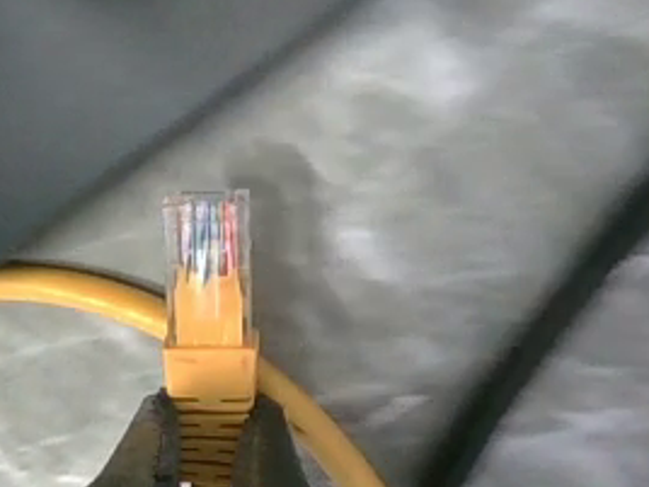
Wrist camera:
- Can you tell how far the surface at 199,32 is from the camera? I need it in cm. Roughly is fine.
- In camera coordinates, the surface at 199,32 has a depth of 11 cm.
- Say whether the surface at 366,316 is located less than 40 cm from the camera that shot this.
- Yes.
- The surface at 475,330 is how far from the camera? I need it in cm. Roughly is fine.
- The z-distance from the camera to the surface at 475,330 is 14 cm.
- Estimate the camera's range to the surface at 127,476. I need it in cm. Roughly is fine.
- Along the camera's viewing axis, the surface at 127,476 is 10 cm out.
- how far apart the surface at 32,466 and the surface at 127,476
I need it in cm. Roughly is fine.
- The Euclidean distance from the surface at 32,466 to the surface at 127,476 measures 8 cm.
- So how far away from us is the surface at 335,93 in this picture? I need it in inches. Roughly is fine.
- The surface at 335,93 sits 5 in from the camera.
